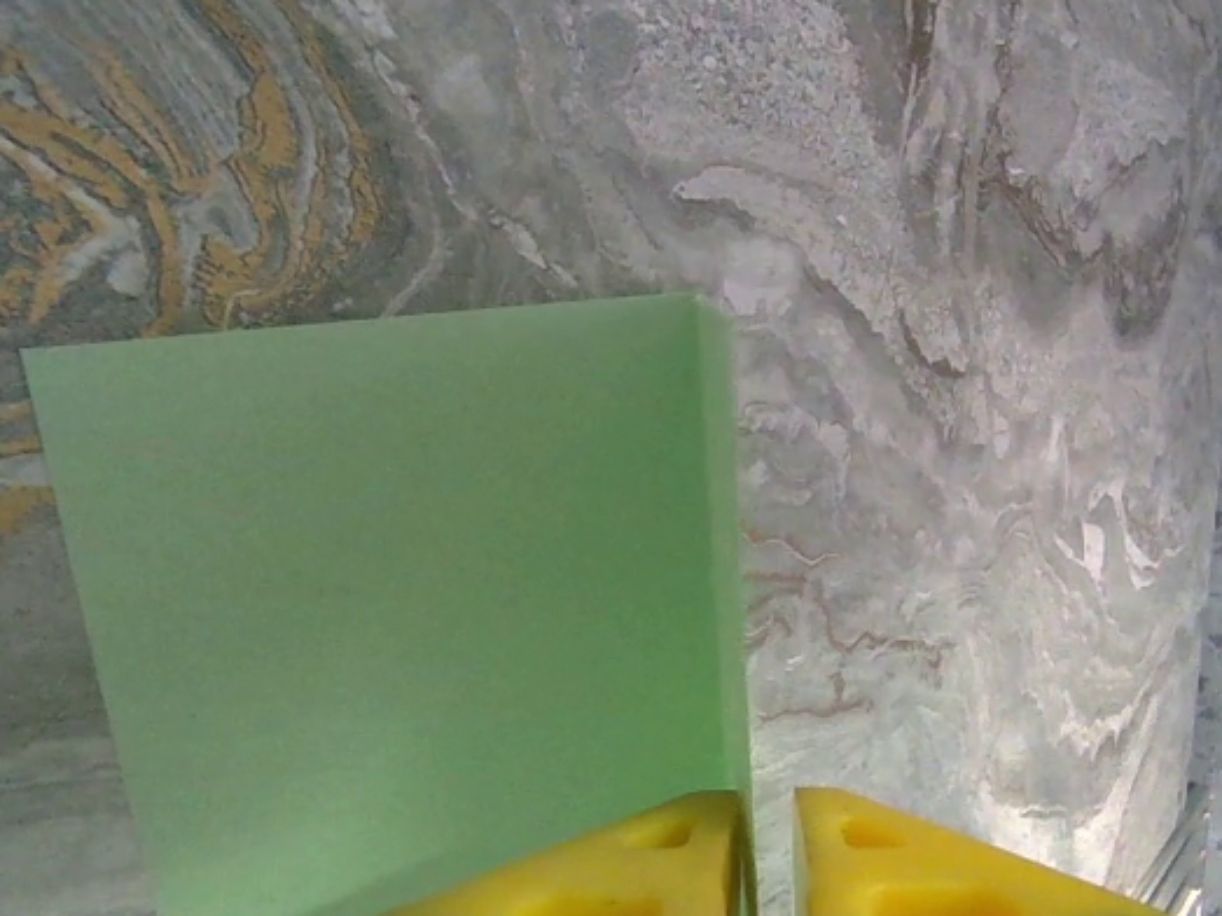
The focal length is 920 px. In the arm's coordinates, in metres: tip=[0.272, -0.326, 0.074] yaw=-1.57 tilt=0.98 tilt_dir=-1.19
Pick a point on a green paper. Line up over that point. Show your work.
Green paper: pixel (407, 564)
Spot straight below the gripper: (440, 721)
Gap right in the picture: about -0.003 m
Gap up in the picture: about 0.023 m
Picture right, in the arm's axes = (cos(yaw), sin(yaw)) = (cos(-1.57), sin(-1.57)) = (0.001, -1.000)
Picture up, in the arm's axes = (-sin(yaw), cos(yaw)) = (1.000, 0.001)
Move = gap right * picture right + gap up * picture up = -0.003 * (0.001, -1.000) + 0.023 * (1.000, 0.001) = (0.023, 0.003) m
Goal = tip + move = (0.272, -0.326) + (0.023, 0.003) = (0.295, -0.323) m
Distance to move = sqrt(0.023^2 + 0.003^2) = 0.023 m
Lined up already (within 0.02 m)? 0.023 >= 0.02, so no
